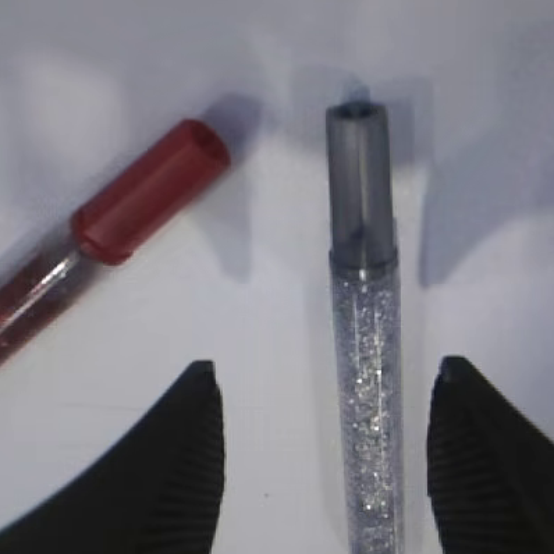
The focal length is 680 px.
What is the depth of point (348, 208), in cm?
12.8
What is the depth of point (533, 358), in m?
0.154
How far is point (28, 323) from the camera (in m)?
0.144
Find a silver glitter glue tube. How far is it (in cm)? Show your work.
Location: (363, 389)
Edges: (336, 347), (400, 345)
Apparent size = sqrt((400 - 336)^2 + (347 - 345)^2) = 64 px
Physical size ≈ 1.4 cm
Distance = focal length * physical size / apparent size = 680 * 1.4 / 64 = 14.9 cm
